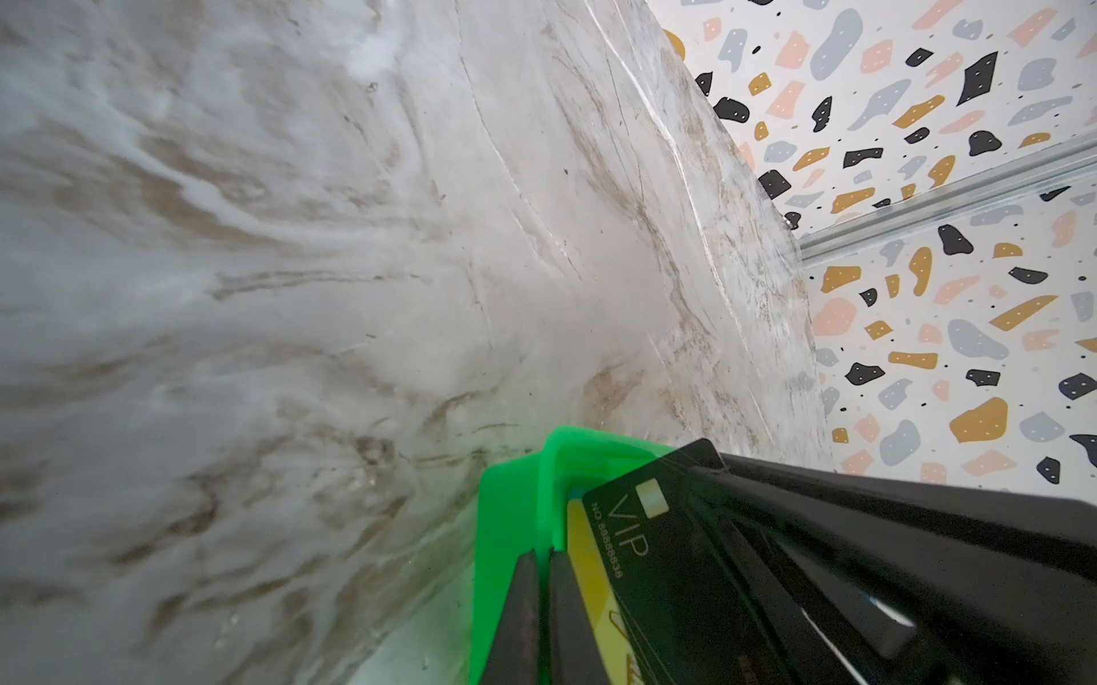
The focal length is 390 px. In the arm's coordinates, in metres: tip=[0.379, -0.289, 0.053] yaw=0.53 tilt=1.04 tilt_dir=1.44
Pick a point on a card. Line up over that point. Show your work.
Card: pixel (629, 534)
Where the gripper would land: (481, 559)
Offset right in the picture ≈ 0.048 m
Offset up in the picture ≈ 0.003 m
Picture right, in the arm's axes = (cos(yaw), sin(yaw)) = (cos(0.53), sin(0.53)) = (0.863, 0.506)
Picture up, in the arm's axes = (-sin(yaw), cos(yaw)) = (-0.506, 0.863)
Move = offset right * picture right + offset up * picture up = 0.048 * (0.863, 0.506) + 0.003 * (-0.506, 0.863) = (0.040, 0.027) m
Goal = tip + move = (0.379, -0.289) + (0.040, 0.027) = (0.419, -0.262) m
Distance to move = sqrt(0.040^2 + 0.027^2) = 0.048 m
Lined up before the move (within 0.02 m)? 0.048 >= 0.02, so no
